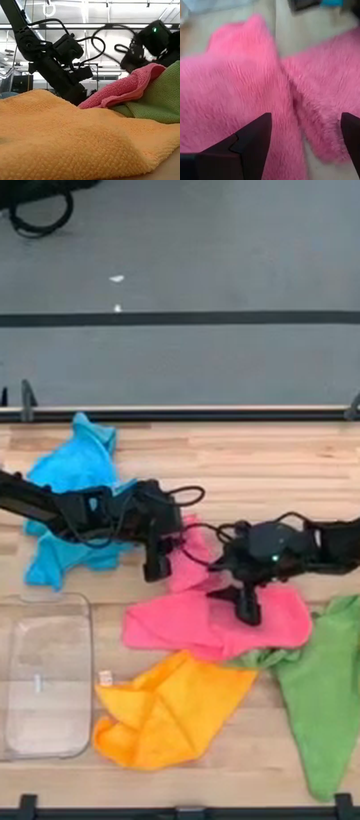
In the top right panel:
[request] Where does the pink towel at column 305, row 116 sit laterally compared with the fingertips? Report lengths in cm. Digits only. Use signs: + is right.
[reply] -0.2
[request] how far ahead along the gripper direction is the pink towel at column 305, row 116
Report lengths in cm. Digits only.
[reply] 1.2
